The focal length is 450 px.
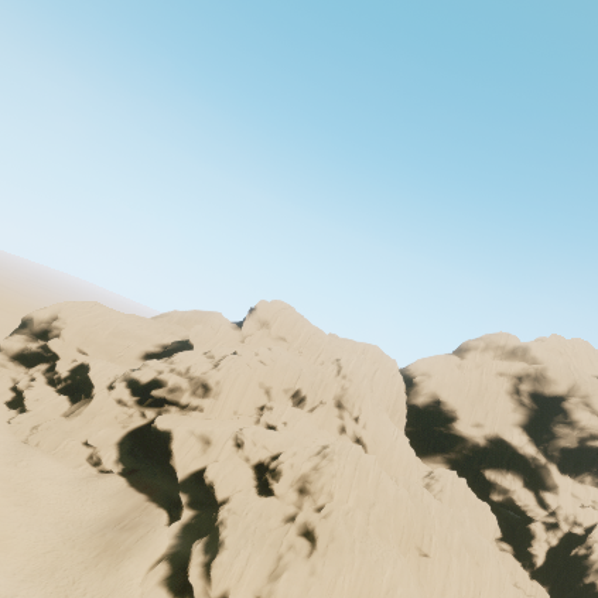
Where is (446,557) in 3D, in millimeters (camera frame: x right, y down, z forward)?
(14246, 25230, 42572)

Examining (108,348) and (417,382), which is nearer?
(108,348)

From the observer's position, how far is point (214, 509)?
1471 inches

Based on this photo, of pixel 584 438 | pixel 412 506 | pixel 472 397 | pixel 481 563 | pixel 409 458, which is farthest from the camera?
pixel 472 397

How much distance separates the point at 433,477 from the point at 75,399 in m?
48.7

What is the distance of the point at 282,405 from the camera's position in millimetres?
56342

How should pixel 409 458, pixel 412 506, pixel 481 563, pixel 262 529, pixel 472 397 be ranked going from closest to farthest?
1. pixel 262 529
2. pixel 412 506
3. pixel 481 563
4. pixel 409 458
5. pixel 472 397

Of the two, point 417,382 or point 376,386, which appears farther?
point 417,382

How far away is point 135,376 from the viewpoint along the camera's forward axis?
188 feet

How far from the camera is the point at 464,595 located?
45.8 metres

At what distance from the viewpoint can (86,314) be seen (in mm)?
71897

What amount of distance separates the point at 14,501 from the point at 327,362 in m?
39.6

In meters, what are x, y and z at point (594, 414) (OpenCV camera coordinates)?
(45.24, 18.13, 67.28)

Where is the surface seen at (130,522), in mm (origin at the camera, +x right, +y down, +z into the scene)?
(-13731, 18551, 37061)

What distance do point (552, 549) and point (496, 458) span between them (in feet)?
44.8

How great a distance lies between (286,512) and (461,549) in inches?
903

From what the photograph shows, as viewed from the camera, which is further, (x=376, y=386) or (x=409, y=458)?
(x=376, y=386)

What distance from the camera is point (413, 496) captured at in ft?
161

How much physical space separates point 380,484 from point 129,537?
23367 millimetres

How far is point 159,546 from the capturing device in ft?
112

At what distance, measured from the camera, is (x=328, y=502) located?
35.6m

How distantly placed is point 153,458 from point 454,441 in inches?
1884

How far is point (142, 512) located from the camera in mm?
39270
